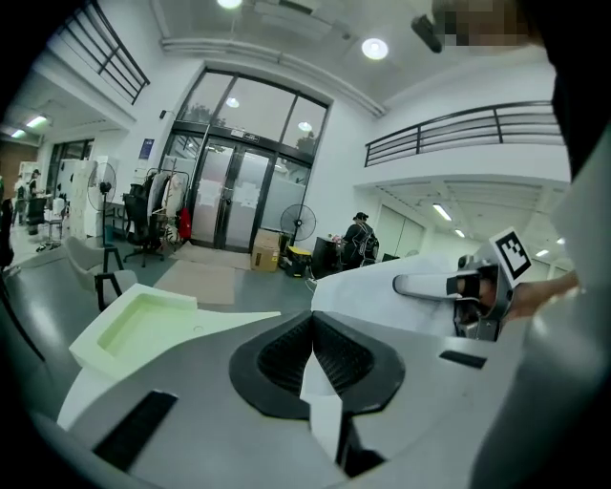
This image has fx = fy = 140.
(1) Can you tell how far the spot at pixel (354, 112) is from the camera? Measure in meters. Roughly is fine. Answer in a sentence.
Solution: The depth at the spot at pixel (354, 112) is 3.2 m.
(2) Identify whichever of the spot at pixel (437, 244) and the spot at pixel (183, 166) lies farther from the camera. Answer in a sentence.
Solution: Given the spot at pixel (437, 244) and the spot at pixel (183, 166), the farther one from the lens is the spot at pixel (437, 244).
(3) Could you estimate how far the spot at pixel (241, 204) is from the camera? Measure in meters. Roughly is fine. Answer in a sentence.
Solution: From the lens, the spot at pixel (241, 204) is about 3.0 m away.
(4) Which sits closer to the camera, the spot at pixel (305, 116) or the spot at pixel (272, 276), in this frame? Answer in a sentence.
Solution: Between the spot at pixel (305, 116) and the spot at pixel (272, 276), the lens is nearest to the spot at pixel (272, 276).
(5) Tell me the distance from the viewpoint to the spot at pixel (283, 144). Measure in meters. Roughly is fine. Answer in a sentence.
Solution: Relative to the camera, the spot at pixel (283, 144) sits at a depth of 3.0 m.
